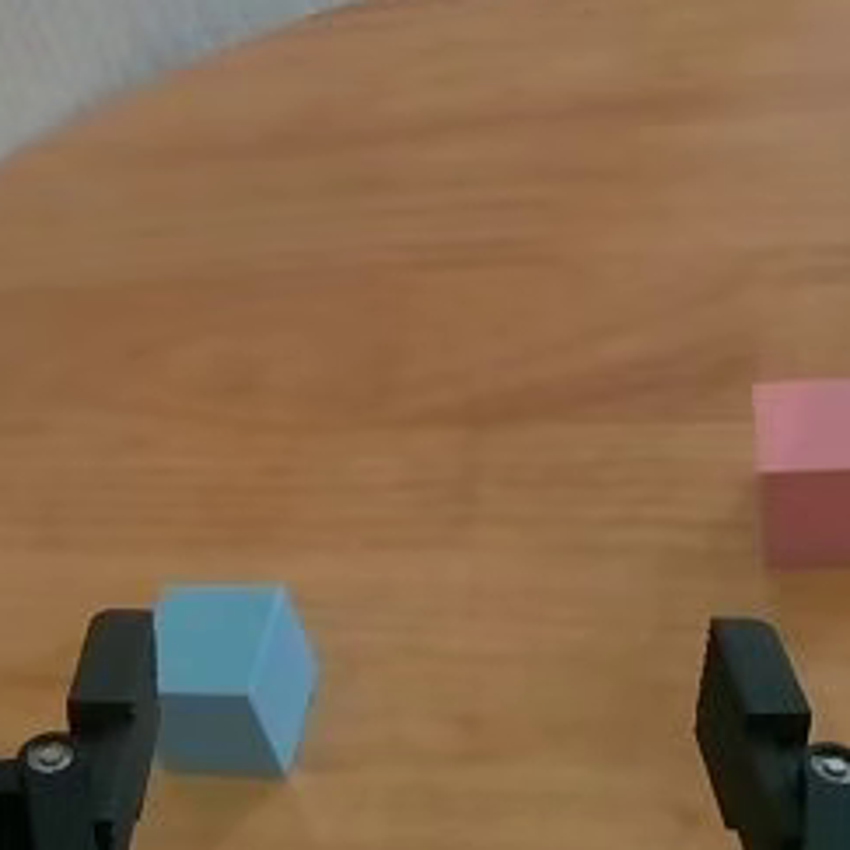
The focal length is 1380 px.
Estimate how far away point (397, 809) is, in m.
0.292
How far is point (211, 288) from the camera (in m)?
0.468
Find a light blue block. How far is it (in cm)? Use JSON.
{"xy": [236, 683], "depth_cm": 29.0}
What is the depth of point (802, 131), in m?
0.457
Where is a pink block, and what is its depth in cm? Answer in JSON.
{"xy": [830, 470], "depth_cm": 29.7}
